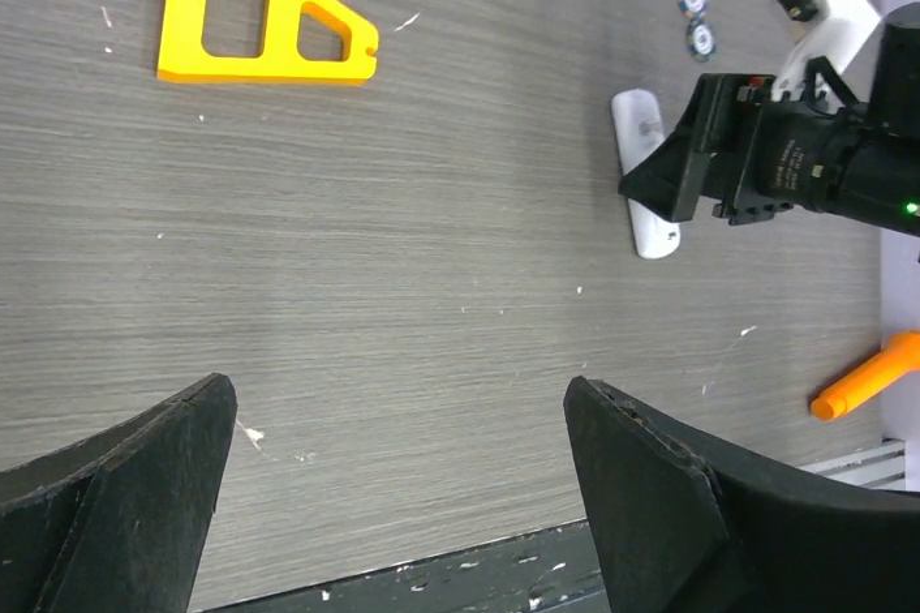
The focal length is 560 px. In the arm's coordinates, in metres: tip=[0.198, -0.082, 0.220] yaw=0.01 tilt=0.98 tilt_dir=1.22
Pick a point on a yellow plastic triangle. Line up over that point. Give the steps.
Yellow plastic triangle: at (186, 64)
Spot straight below the gripper: (245, 351)
Gap right in the picture ≈ -0.036 m
Gap up in the picture ≈ 0.158 m
Picture right, in the arm's axes = (cos(yaw), sin(yaw)) = (cos(0.01), sin(0.01)) = (1.000, 0.010)
Picture up, in the arm's axes = (-sin(yaw), cos(yaw)) = (-0.010, 1.000)
Move = gap right × picture right + gap up × picture up = -0.036 × (1.000, 0.010) + 0.158 × (-0.010, 1.000) = (-0.038, 0.158) m
New position = tip + move = (0.198, -0.082) + (-0.038, 0.158) = (0.160, 0.076) m
Distance to move = √((-0.038)² + 0.158²) = 0.163 m
Lined up to begin with (within 0.02 m)? 0.163 ≥ 0.02, so no
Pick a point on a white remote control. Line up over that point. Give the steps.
White remote control: at (636, 114)
Spot straight below the gripper: (245, 351)
Gap right in the picture ≈ 0.320 m
Gap up in the picture ≈ 0.198 m
Picture right, in the arm's axes = (cos(yaw), sin(yaw)) = (cos(0.01), sin(0.01)) = (1.000, 0.010)
Picture up, in the arm's axes = (-sin(yaw), cos(yaw)) = (-0.010, 1.000)
Move = gap right × picture right + gap up × picture up = 0.320 × (1.000, 0.010) + 0.198 × (-0.010, 1.000) = (0.318, 0.201) m
New position = tip + move = (0.198, -0.082) + (0.318, 0.201) = (0.516, 0.119) m
Distance to move = √(0.318² + 0.201²) = 0.376 m
Lined up to begin with (within 0.02 m)? 0.376 ≥ 0.02, so no
